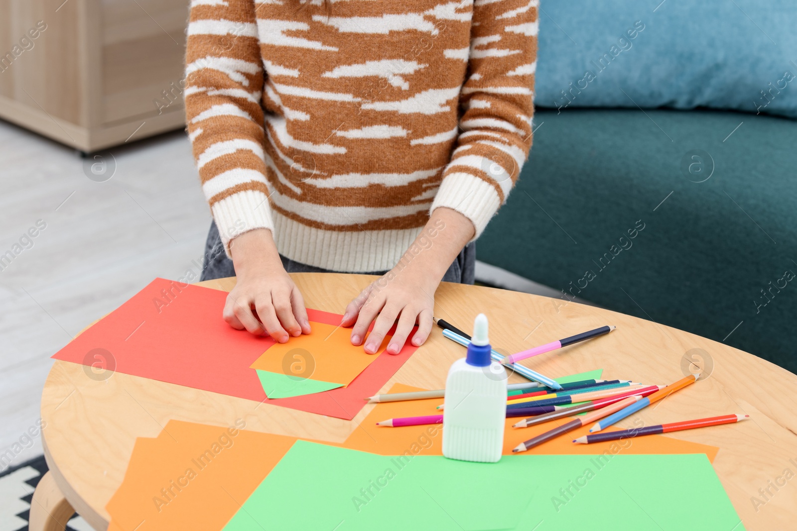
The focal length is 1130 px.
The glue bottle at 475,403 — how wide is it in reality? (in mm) About 54 millimetres across.
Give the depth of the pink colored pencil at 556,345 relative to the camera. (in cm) About 121 centimetres.
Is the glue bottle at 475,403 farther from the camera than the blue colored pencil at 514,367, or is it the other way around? My answer is the blue colored pencil.
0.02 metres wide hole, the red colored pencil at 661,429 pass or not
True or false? true
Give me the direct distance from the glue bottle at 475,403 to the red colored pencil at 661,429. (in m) The distance is about 0.20 metres.
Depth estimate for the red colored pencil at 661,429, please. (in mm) 1086 millimetres, roughly.
